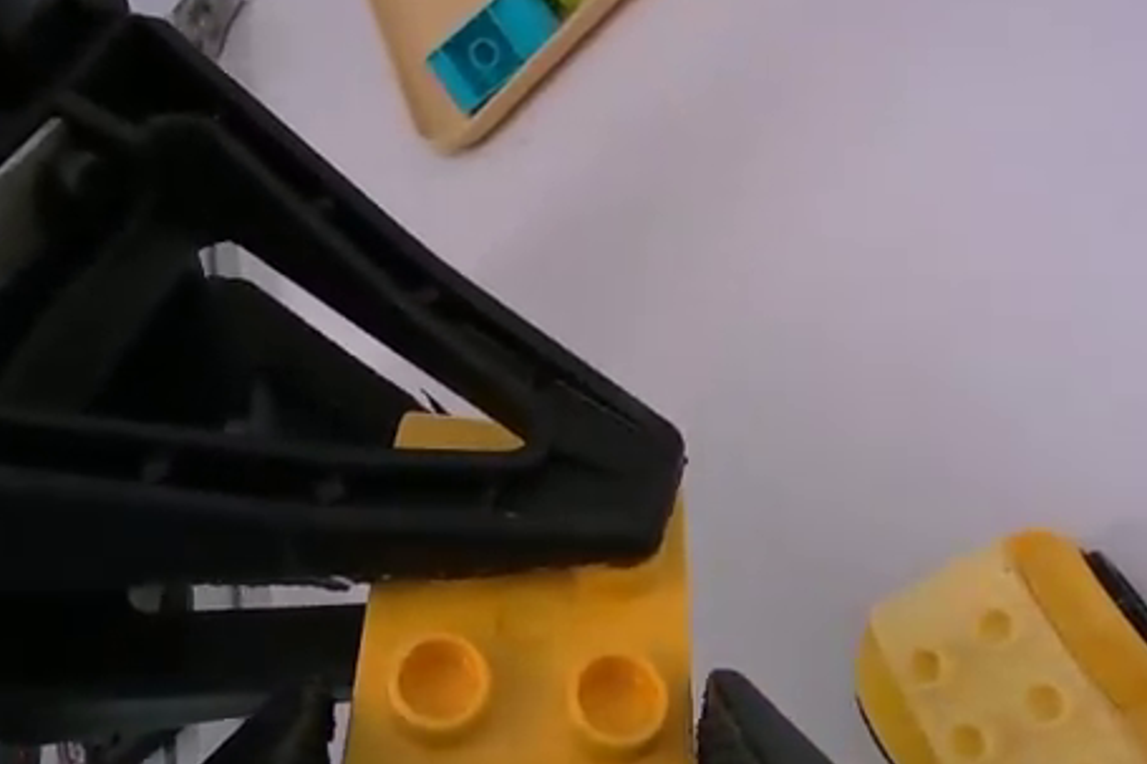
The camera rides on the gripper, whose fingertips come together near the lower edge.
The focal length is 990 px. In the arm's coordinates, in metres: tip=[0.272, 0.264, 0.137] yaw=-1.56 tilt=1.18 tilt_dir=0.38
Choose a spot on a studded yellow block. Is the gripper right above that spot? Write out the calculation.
Studded yellow block: pixel (523, 757)
Going straight down, the gripper lands at: (517, 729)
Gap right in the image: about 0.008 m
Gap up in the image: about -0.005 m
Image right, in the arm's axes = (cos(yaw), sin(yaw)) = (cos(-1.56), sin(-1.56)) = (0.011, -1.000)
Image up, in the arm's axes = (-sin(yaw), cos(yaw)) = (1.000, 0.011)
Move = gap right * image right + gap up * image up = 0.008 * (0.011, -1.000) + (-0.005) * (1.000, 0.011) = (-0.005, -0.008) m
Goal = tip + move = (0.272, 0.264) + (-0.005, -0.008) = (0.267, 0.256) m
Length of the move = sqrt((-0.005)^2 + (-0.008)^2) = 0.009 m
Lined up (within 0.02 m)? 0.009 < 0.02, so yes
